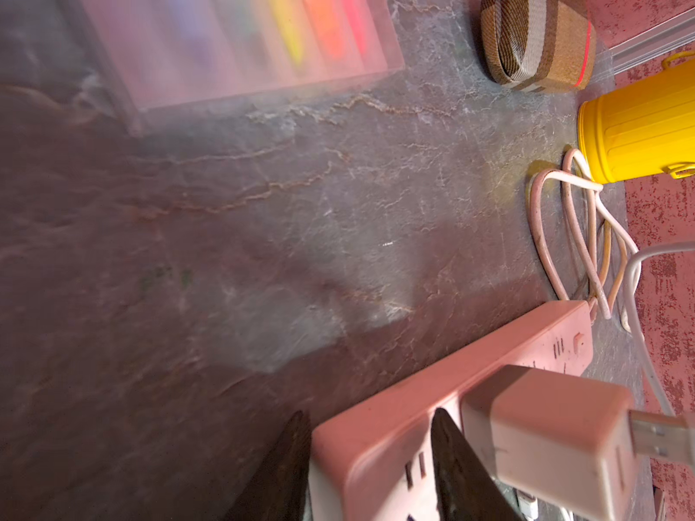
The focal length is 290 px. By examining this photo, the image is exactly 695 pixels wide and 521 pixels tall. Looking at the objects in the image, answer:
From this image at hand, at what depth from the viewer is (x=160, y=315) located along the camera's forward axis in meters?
0.081

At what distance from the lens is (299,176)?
106 millimetres

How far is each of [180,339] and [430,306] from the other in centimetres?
10.6

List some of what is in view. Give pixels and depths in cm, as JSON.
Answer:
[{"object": "pink power strip", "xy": [408, 433], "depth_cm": 9.2}, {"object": "pale charger block", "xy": [552, 433], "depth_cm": 8.1}]

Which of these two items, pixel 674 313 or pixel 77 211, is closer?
pixel 77 211

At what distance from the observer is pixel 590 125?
288 millimetres

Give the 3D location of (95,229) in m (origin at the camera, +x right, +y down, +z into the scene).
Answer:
(-0.060, -0.007, 0.075)

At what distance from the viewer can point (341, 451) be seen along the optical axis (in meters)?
0.085

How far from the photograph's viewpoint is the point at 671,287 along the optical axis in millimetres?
451

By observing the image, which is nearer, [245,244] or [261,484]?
[261,484]

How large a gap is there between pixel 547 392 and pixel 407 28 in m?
0.165

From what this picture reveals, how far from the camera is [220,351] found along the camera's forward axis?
0.089 meters

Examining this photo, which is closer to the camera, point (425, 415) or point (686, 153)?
point (425, 415)

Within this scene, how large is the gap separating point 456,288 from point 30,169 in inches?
6.28

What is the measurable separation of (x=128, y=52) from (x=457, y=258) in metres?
0.149

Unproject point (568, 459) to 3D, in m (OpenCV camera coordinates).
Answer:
(0.062, 0.052, 0.077)

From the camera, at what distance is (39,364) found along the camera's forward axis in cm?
6.9

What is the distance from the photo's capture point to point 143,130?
0.265 ft
